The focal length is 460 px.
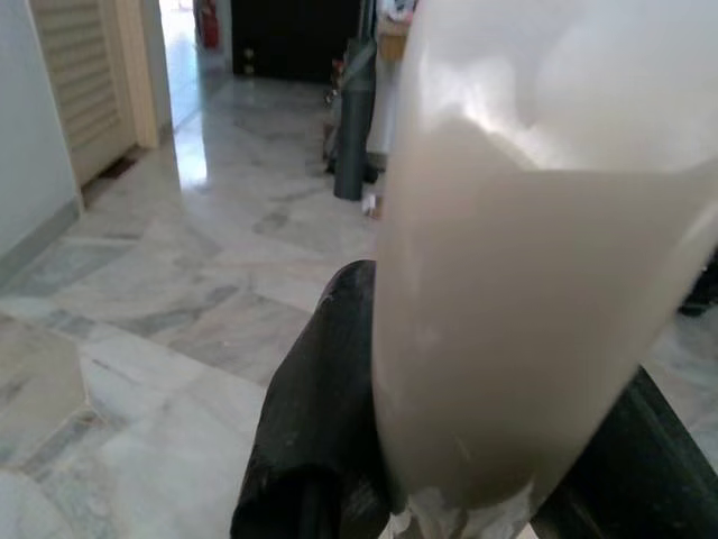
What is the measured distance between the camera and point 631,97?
0.057 meters

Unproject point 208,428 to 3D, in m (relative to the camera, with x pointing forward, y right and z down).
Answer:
(0.951, -0.317, 0.338)

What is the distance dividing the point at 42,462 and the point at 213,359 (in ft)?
1.226

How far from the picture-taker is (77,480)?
2.780 ft

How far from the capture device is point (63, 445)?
895mm

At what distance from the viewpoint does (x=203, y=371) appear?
1.070 metres

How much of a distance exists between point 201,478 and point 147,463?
113mm

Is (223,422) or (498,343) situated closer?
(498,343)

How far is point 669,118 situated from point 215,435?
3.330ft

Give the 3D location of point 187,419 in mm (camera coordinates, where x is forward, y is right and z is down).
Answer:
(964, -364, 324)

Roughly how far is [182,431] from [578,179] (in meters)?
1.028

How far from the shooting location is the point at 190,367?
107.6cm

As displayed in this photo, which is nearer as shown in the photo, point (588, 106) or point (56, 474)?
point (588, 106)

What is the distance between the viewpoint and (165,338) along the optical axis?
1143 millimetres

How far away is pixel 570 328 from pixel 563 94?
0.100ft

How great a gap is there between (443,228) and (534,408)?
30 millimetres

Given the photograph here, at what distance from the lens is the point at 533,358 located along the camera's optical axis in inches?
2.48

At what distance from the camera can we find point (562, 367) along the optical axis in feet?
0.208

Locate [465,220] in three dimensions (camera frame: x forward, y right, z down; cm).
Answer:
(6.0, 1.4, -0.6)

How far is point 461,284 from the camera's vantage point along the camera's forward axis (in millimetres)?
62
